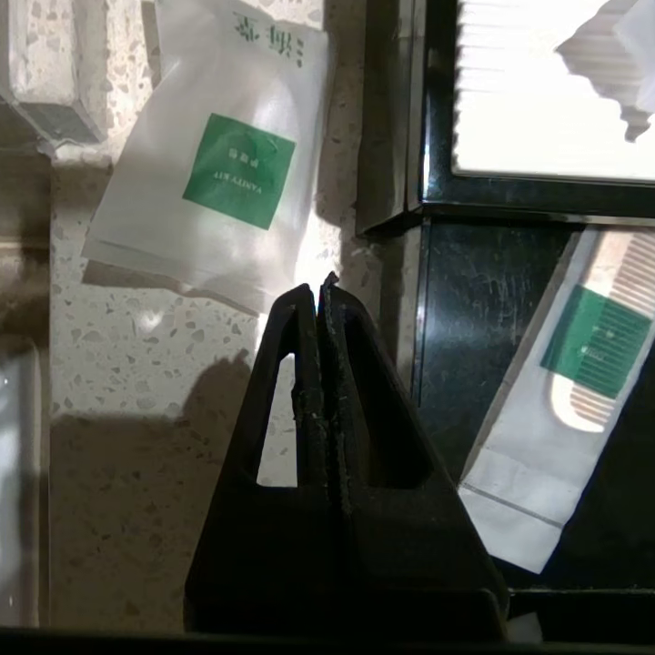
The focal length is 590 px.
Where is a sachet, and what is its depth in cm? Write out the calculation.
Location: (220, 195)
Edge pixels: (135, 123), (315, 177)
Size in the image = √((315 - 135)² + (177 - 123)²) = 188 px
Actual size ≈ 5.8 cm
Depth = focal length × actual size / size in the image = 590 × 5.8 / 188 = 18.2 cm
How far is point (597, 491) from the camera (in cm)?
19.7
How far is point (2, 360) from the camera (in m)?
0.428
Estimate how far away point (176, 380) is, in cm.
19.9
